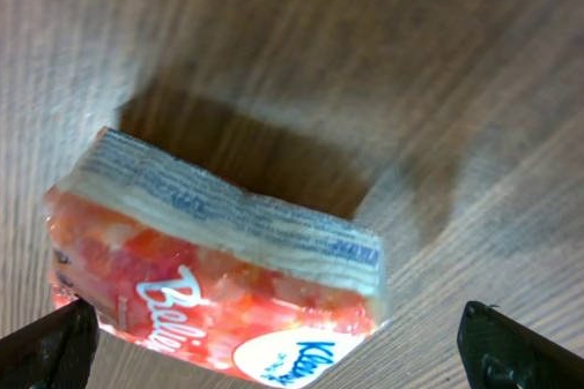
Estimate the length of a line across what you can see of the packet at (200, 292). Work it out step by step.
Real span ≈ 4.0 cm
Edges: (175, 357), (241, 190)
Apparent span = sqrt((241 - 175)^2 + (357 - 190)^2) = 180 px
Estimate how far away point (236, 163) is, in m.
0.096
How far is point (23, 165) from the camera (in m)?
0.106
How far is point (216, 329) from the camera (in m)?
0.077
